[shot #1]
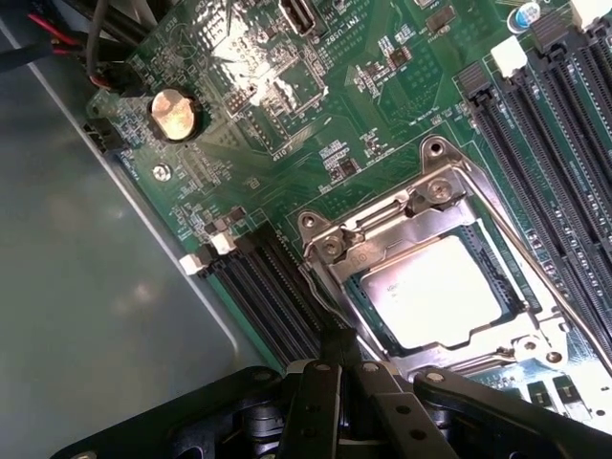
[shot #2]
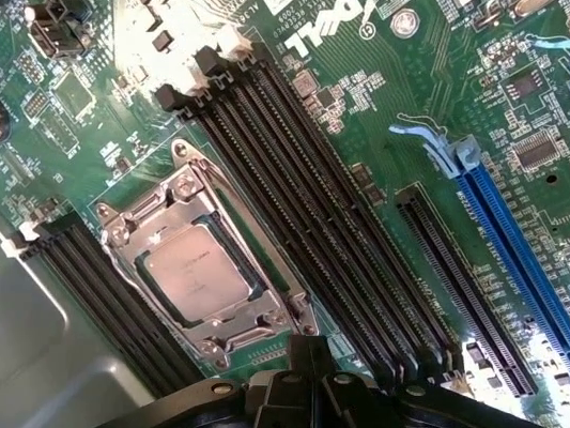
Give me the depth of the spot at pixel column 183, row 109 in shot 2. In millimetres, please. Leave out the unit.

146

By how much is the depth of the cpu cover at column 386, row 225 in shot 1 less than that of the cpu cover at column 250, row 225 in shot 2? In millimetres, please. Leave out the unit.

31

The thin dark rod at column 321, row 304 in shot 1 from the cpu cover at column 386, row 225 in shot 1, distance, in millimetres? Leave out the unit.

49

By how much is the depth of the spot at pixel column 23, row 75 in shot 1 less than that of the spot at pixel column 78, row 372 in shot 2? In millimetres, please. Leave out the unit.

63

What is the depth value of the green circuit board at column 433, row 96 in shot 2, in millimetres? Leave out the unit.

135

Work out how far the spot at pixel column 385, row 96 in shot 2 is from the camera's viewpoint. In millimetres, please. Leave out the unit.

139

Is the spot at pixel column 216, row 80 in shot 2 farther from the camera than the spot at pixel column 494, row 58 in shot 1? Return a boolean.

true

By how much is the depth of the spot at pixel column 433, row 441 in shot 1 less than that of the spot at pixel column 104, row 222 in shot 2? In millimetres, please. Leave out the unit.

126

